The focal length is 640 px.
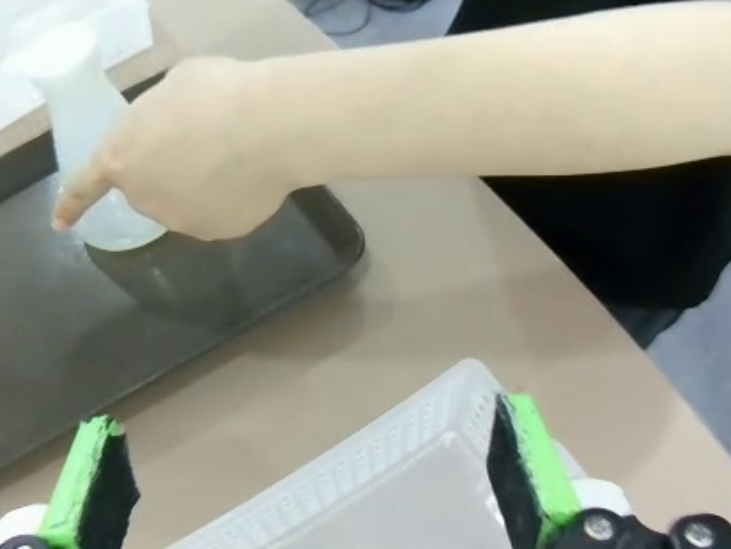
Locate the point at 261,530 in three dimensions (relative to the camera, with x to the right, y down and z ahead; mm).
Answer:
(-58, 148, 346)

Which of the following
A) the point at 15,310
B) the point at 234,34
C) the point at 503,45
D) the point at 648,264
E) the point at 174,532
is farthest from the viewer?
the point at 234,34

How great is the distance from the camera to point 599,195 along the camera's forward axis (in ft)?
1.640

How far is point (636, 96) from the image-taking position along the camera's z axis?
0.255m

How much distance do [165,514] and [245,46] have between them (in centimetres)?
46.0

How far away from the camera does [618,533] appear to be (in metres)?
0.092

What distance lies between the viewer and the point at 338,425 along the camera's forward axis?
416mm

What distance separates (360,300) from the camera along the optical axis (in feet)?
1.528

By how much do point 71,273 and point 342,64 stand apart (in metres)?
0.321

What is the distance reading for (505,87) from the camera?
255mm

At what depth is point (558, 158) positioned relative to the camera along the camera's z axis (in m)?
0.273

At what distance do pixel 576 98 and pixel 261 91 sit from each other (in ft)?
0.444

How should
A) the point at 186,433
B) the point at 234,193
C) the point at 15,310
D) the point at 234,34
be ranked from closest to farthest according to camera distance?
the point at 234,193, the point at 186,433, the point at 15,310, the point at 234,34

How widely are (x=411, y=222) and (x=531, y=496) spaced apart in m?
0.402

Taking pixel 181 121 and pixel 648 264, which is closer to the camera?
pixel 181 121

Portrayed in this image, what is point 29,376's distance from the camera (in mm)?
427

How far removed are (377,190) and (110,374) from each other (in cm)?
25.5

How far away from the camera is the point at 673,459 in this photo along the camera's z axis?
396 mm

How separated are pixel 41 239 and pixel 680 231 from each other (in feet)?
1.745

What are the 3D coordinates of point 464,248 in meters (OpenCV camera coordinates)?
(0.076, -0.020, 0.488)

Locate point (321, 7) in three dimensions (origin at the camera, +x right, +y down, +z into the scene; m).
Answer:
(-0.133, -0.880, 1.991)

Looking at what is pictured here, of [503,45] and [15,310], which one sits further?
[15,310]

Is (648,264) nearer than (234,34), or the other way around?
(648,264)
